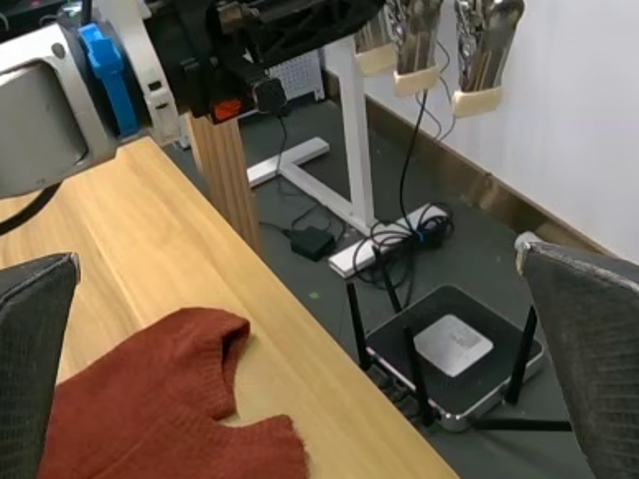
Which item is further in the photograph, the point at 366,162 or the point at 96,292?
the point at 366,162

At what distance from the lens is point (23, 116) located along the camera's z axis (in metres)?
0.23

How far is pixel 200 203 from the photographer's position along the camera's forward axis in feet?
1.74

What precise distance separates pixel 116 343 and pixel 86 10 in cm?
23.8

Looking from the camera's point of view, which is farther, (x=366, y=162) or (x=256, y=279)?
(x=366, y=162)

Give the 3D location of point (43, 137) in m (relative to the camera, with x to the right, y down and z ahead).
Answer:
(-0.105, -0.039, 0.234)

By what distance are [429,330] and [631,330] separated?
109.8 cm

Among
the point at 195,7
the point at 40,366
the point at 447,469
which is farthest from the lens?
the point at 447,469

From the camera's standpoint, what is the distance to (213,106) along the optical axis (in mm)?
261

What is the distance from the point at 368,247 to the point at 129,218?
0.89m

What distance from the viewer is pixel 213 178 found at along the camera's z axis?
58.0cm

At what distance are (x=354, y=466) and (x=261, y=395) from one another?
0.07 meters

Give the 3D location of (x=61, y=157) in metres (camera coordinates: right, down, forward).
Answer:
(-0.101, -0.032, 0.241)

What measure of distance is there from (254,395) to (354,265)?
3.207ft

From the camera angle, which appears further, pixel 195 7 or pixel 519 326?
pixel 519 326

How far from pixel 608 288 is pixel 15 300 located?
0.07 m

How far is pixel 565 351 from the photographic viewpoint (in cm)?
9.8

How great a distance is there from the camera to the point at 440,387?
1.07m

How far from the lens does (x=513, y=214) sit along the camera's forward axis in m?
1.37

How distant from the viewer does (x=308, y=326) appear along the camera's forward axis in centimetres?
41.0

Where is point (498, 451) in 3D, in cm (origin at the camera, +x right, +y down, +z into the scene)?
(26.2, 31.4, 100.9)

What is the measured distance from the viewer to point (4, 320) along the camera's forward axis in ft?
0.24

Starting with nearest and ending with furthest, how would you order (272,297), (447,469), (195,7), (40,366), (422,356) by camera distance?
1. (40,366)
2. (195,7)
3. (447,469)
4. (272,297)
5. (422,356)
